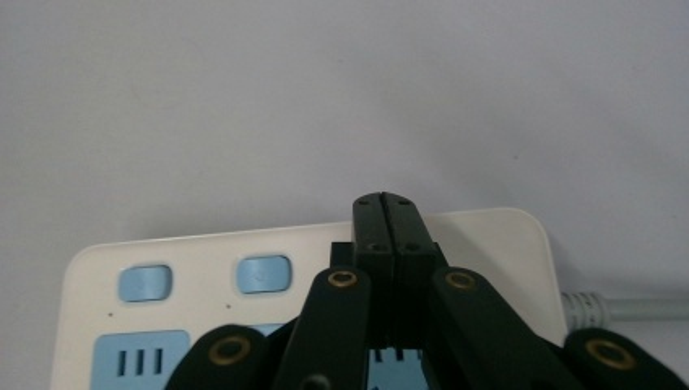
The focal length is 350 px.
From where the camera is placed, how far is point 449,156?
146mm

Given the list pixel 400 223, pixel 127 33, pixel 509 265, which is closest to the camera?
pixel 400 223

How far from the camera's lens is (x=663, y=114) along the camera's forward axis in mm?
138

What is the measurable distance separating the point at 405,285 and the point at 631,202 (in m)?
0.114

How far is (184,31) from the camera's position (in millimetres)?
178

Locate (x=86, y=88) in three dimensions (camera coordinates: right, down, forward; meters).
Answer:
(-0.130, -0.054, 0.177)

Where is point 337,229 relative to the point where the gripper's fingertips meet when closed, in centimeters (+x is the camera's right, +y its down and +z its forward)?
(-1.1, 0.5, 0.4)

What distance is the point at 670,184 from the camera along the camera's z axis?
0.132 m

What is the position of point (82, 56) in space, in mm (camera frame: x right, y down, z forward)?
(-136, -72, 182)

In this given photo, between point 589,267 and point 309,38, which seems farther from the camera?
point 309,38

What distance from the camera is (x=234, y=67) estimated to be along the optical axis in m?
0.169

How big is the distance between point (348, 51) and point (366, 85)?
20 mm

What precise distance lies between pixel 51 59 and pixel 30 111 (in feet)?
0.098

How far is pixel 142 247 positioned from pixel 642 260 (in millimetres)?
180

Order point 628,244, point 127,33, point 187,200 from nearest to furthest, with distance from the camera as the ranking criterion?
point 628,244, point 187,200, point 127,33

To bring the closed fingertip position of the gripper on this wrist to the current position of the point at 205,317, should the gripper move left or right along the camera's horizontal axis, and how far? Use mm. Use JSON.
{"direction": "left", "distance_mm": 54}

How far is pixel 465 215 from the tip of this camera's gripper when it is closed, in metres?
0.030

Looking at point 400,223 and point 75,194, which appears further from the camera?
point 75,194

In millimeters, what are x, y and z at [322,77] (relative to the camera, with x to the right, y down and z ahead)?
(-10, -54, 162)

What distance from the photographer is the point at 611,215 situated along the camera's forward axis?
0.132 meters

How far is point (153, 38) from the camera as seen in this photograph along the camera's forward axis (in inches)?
7.05

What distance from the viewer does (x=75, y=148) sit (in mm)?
170

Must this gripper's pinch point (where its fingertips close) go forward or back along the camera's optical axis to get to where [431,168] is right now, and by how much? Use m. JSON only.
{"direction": "forward", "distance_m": 0.033}

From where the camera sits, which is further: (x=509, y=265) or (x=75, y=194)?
(x=75, y=194)

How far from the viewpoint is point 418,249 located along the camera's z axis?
0.074m

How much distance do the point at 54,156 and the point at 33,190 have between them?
0.73 inches

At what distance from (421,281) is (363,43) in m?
0.126
